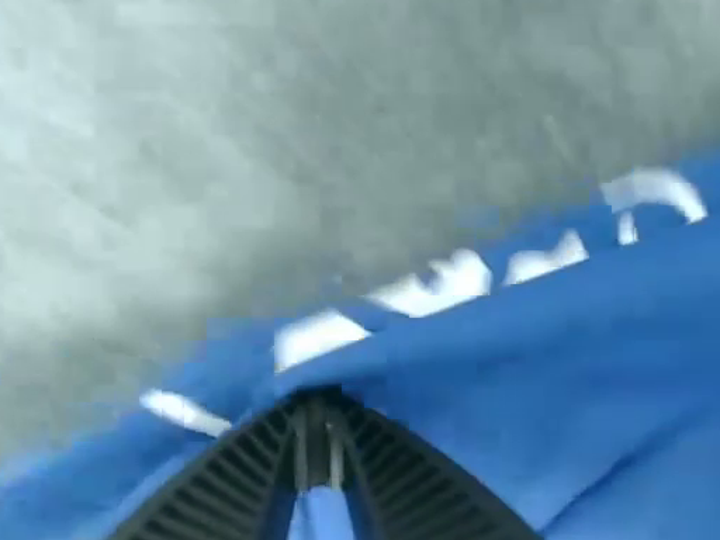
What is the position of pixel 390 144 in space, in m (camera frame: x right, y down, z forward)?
(0.007, -0.030, 0.151)

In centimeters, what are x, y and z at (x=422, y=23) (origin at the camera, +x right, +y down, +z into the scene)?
(1.4, -5.5, 14.4)

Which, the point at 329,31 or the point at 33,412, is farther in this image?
the point at 33,412

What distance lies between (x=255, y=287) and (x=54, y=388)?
0.07 m

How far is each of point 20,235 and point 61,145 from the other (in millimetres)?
27

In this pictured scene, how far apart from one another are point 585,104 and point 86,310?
13.5cm

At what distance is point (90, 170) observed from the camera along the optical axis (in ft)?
0.53

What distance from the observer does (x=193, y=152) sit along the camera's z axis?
0.16m

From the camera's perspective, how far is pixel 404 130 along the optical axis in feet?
0.49

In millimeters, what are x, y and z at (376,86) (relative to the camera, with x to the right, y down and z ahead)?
(4, -42, 148)

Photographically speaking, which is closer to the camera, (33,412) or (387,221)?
(387,221)

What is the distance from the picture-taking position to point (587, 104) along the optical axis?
0.470ft

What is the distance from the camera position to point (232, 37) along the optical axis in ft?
0.49

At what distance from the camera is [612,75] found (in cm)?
14.1

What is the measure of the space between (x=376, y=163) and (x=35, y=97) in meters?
0.09

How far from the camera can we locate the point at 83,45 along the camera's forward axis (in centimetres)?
15.4

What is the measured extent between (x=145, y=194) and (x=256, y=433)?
7.4 cm

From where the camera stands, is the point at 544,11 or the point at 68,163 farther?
the point at 68,163

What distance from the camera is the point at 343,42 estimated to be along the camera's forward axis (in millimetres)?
147

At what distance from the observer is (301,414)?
4.94 inches
